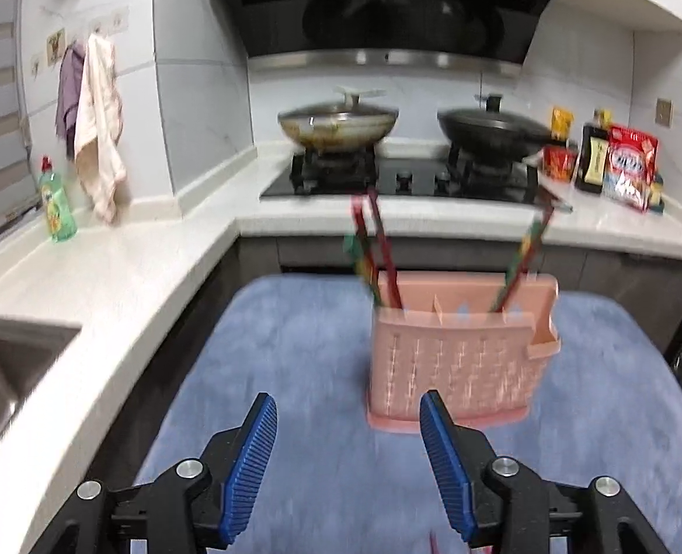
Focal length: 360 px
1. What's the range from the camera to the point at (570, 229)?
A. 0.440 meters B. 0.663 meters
B
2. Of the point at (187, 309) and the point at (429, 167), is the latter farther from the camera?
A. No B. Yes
B
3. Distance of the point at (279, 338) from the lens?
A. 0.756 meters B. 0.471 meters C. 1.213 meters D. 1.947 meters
B
